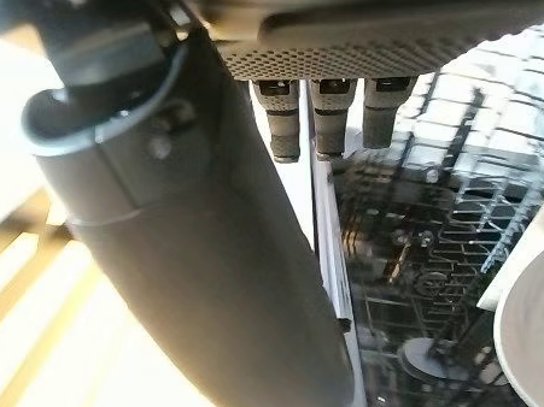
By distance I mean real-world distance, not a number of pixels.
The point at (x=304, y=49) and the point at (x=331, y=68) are 12 millimetres apart.
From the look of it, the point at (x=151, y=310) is 74 millimetres from the camera.
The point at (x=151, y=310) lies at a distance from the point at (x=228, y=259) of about 21 millimetres.
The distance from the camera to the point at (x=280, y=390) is 84 millimetres.
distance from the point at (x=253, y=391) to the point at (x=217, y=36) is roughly 75 millimetres
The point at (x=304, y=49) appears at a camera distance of 75 millimetres.
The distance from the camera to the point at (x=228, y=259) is 66 millimetres.
